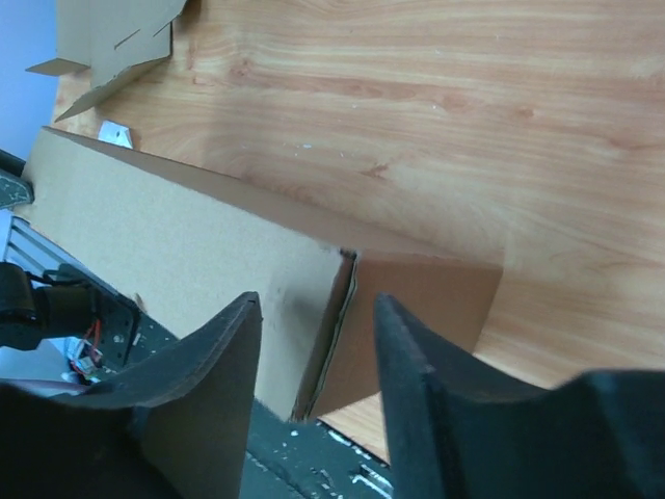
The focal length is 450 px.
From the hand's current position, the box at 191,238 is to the left.
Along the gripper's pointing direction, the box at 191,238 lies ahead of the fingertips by 4 cm.
